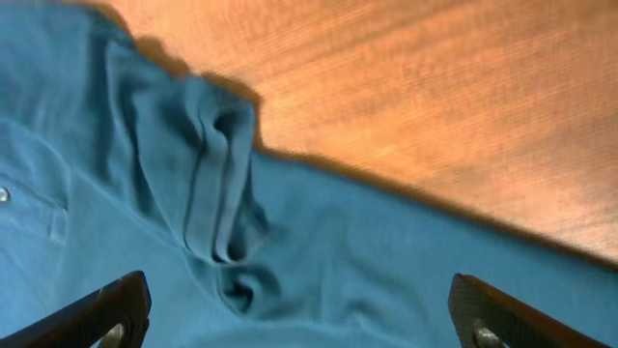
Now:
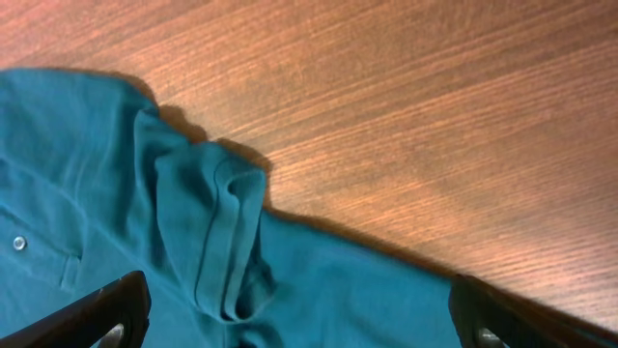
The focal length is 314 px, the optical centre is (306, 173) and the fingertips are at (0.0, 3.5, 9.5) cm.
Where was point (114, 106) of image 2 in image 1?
[82, 37]
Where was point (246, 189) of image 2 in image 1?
[234, 125]
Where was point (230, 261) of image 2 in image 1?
[220, 203]
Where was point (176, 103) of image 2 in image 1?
[152, 32]
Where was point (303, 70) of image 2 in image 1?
out of view
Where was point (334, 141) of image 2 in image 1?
[330, 69]
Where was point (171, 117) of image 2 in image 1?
[147, 48]
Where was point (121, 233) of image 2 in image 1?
[103, 177]
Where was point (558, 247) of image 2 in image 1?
[572, 180]
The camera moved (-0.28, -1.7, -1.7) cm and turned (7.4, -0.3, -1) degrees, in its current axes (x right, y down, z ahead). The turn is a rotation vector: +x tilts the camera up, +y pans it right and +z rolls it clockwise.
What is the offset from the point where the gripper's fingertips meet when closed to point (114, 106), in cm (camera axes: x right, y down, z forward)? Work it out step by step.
In image 1: (82, 37)
Lens distortion: small, but the parallax is too slight for a reliable depth
Depth: about 25.4 cm
Right of the camera: about -15.7 cm
Down from the camera: about -5.4 cm
From the fingertips = (right, down, depth) - fingertips = (-15.7, -5.4, 25.4) - (0.0, 3.5, 9.5) = (-15.7, -8.9, 15.9) cm
If I closed now, would that point be between the fingertips? no
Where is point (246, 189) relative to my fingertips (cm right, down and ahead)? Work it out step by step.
In image 1: (234, 125)
Lens distortion: small
Corrected for the turn = (234, 125) rotated by (-7.4, 0.3, 1) degrees = (237, 165)
Parallax in y = 165 - 189 = -24 px
Pixels from centre = 165 - 173 = -8 px
Depth = (focal length * move down - pixels from centre * move ahead) / parallax = (314 * (-1.7) - (-8) * (-1.7)) / (-24) = (-533.8 - 13.6) / (-24) = -547.4 / (-24) = 22.8 cm
Right of the camera = (x - centre x) * depth / focal length = (246 - 306) * 22.8 / 314 = -4.4 cm
Down from the camera = (y - centre y) * depth / focal length = (189 - 173) * 22.8 / 314 = 1.2 cm
From the fingertips = (right, down, depth) - fingertips = (-4.4, 1.2, 22.8) - (0.0, 3.5, 9.5) = (-4.4, -2.3, 13.3) cm
If I closed now, would that point be between the fingertips? no
